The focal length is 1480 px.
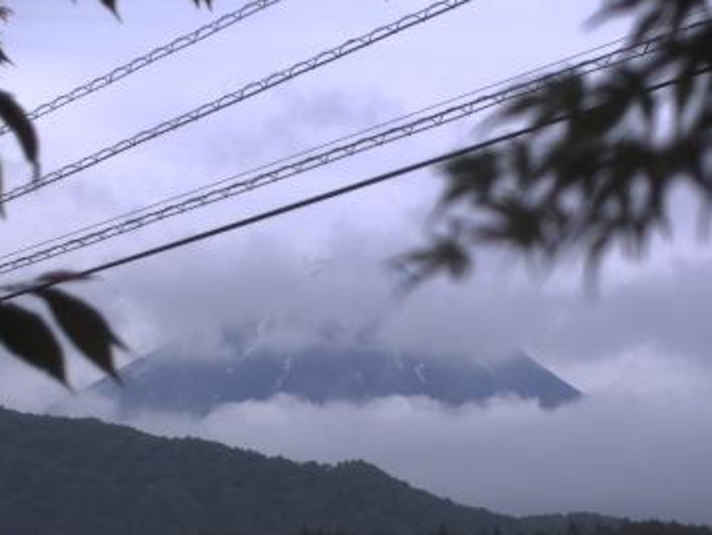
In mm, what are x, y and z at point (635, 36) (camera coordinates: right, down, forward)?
(385, -318, 2035)

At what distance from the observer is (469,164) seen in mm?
2204

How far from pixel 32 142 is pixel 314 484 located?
62433 millimetres

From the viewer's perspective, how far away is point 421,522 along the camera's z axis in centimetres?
7469

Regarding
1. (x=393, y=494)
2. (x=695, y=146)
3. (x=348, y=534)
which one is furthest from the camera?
(x=393, y=494)

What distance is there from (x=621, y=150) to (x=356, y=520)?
216 feet

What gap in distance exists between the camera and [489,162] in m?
2.19

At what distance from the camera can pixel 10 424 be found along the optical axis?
31.8m

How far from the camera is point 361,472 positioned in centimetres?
6867

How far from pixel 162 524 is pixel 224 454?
7900 millimetres

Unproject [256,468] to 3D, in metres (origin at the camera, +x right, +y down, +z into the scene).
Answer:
(-4.22, 8.50, 62.59)

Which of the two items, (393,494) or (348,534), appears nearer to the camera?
(348,534)

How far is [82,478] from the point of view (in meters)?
42.1

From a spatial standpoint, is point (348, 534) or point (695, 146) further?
point (348, 534)

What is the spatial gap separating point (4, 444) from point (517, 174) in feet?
103

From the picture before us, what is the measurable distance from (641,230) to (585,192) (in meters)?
0.09

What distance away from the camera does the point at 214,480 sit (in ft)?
183

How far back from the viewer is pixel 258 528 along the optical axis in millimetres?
60760

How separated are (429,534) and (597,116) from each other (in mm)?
63809

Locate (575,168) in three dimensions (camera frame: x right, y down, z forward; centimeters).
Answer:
(30, -14, 204)

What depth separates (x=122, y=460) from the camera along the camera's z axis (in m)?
45.8

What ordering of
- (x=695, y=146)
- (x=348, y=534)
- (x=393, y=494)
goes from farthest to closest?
1. (x=393, y=494)
2. (x=348, y=534)
3. (x=695, y=146)
